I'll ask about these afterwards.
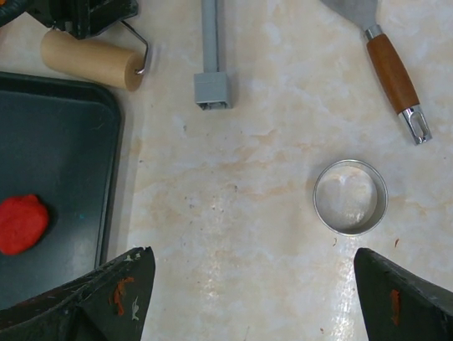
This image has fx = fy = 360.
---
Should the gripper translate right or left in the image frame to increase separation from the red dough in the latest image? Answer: right
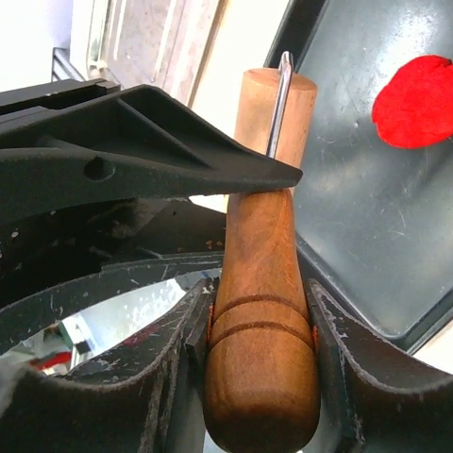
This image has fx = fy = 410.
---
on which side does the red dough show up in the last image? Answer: right
